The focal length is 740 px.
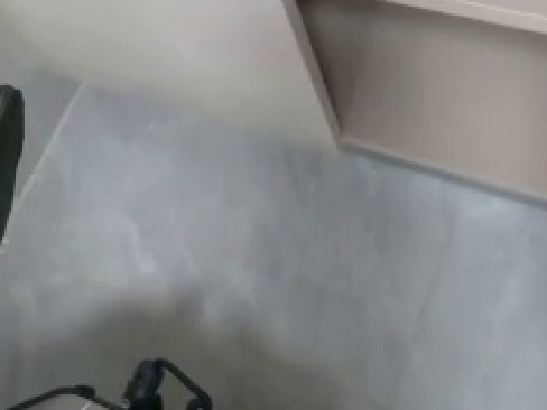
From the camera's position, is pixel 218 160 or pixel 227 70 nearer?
pixel 227 70

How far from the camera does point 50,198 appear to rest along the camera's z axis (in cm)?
99.9

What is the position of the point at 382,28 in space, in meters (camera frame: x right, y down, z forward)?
(0.120, -0.198, 0.799)

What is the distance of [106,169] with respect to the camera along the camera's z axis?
0.989 meters

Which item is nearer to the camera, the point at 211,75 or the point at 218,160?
the point at 211,75

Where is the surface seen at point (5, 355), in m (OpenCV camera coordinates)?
(-0.350, 0.194, 0.960)

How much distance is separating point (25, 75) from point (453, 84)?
52.3 centimetres

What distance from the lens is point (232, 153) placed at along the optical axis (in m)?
0.952

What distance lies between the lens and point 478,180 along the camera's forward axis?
28.92 inches

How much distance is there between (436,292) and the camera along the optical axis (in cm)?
84.0

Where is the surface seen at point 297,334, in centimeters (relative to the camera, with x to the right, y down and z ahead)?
(2.6, 14.9, 86.8)

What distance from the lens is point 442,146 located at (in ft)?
2.465

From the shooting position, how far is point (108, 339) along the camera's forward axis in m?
0.931

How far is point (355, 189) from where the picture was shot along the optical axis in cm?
89.3

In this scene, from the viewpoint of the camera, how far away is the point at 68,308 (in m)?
0.954

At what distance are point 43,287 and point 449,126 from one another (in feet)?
1.852

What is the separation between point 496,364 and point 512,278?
3.66 inches

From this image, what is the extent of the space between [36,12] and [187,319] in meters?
0.405

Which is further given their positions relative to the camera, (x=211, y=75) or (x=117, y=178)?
(x=117, y=178)

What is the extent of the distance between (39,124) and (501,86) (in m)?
0.593

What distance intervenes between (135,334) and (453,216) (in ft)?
1.355
